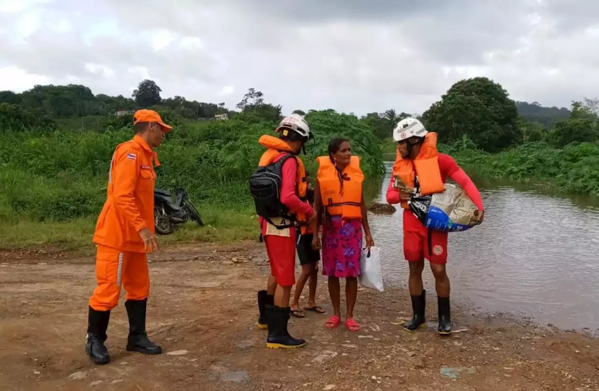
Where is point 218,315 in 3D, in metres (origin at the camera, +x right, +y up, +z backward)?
(-0.78, -1.16, -5.29)

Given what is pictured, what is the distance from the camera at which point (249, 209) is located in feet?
41.0

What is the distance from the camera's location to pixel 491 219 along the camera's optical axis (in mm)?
12578

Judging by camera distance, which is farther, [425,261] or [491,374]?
[425,261]

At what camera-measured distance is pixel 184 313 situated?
5379mm

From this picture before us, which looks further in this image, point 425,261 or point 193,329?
point 425,261

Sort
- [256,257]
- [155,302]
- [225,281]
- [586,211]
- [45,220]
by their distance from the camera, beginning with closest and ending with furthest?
1. [155,302]
2. [225,281]
3. [256,257]
4. [45,220]
5. [586,211]

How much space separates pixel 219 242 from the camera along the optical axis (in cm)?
919

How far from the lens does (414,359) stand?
417 centimetres

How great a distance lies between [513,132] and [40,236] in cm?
4424

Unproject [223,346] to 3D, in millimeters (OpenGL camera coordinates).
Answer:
(-614, -1226, -4457)

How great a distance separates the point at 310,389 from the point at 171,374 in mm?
998

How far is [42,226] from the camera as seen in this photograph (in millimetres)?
9688

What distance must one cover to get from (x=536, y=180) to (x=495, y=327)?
22.4 meters

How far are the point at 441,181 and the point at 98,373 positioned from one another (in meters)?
3.07

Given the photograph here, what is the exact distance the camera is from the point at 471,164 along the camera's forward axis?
121 ft

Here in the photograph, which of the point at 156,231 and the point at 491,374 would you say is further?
the point at 156,231

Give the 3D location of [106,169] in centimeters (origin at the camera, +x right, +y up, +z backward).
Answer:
(-512, 69, -1459)

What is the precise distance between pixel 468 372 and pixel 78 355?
2.91m

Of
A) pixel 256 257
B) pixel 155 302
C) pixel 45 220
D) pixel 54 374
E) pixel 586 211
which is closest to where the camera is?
pixel 54 374

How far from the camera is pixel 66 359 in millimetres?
4102

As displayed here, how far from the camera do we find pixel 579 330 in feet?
17.3

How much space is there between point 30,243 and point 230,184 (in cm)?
674
